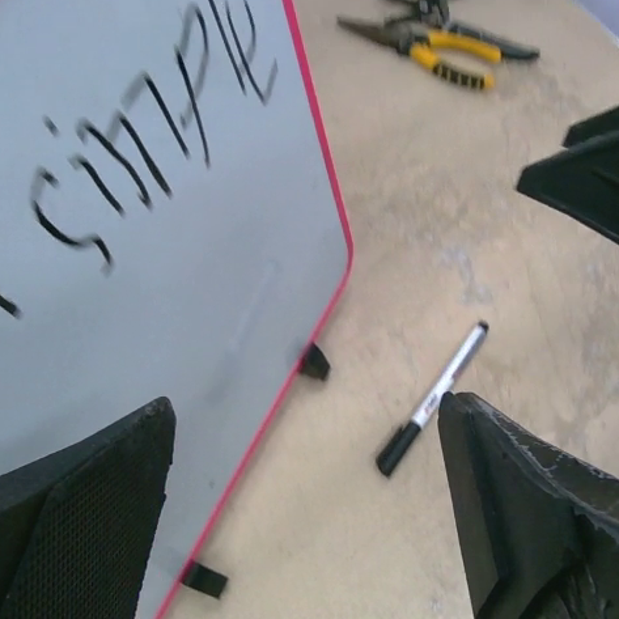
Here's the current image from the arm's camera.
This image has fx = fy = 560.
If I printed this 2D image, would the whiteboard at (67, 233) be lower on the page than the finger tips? no
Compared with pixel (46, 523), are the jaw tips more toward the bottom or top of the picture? top
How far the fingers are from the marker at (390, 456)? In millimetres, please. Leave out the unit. 247
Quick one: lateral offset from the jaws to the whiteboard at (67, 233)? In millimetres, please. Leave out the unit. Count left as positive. 85
